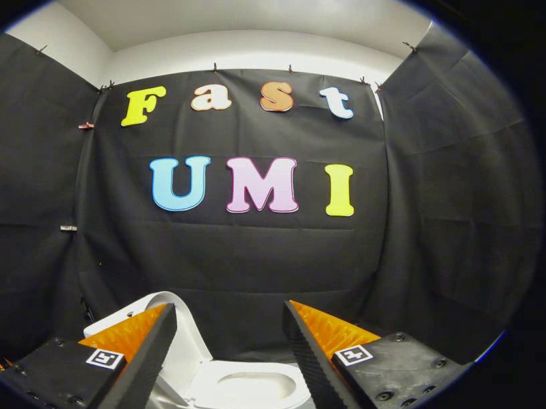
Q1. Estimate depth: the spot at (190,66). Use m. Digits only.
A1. 1.270

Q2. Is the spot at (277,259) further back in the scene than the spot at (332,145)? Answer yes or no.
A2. no

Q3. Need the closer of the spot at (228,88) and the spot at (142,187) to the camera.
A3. spot at (142,187)

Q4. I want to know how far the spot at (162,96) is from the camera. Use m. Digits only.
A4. 1.155

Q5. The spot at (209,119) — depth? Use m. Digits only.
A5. 1.122

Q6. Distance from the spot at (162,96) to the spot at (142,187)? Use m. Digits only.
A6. 0.772

